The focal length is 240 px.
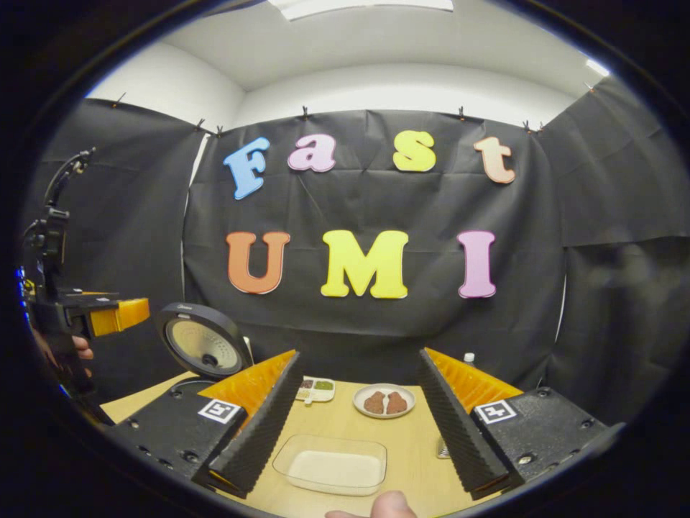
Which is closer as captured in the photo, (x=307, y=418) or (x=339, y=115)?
(x=307, y=418)

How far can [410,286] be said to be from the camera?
2.938 ft

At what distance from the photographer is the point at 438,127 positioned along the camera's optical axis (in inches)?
37.80

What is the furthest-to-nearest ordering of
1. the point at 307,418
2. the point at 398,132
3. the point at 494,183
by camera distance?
1. the point at 398,132
2. the point at 494,183
3. the point at 307,418

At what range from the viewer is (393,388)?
0.668 metres

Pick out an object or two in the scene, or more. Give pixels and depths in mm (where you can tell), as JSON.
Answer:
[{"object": "rice cooker", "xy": [204, 344]}, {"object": "bench", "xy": [401, 446]}, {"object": "small dishes", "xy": [316, 390], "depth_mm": 675}]

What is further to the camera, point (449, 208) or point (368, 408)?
point (449, 208)

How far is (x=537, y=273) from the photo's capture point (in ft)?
2.464

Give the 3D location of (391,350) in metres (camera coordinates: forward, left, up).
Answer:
(0.863, -0.186, -0.426)

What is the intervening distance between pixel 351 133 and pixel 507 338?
4.384ft

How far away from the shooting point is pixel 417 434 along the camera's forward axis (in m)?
0.423

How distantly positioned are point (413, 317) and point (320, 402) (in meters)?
0.511

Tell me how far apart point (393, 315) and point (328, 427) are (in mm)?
550

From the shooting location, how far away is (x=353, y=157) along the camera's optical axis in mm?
1014

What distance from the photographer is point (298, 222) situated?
3.255ft

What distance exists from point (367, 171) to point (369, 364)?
96.6 centimetres

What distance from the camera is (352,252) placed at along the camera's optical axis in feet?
3.140

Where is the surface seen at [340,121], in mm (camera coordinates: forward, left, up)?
(1044, 37, 847)
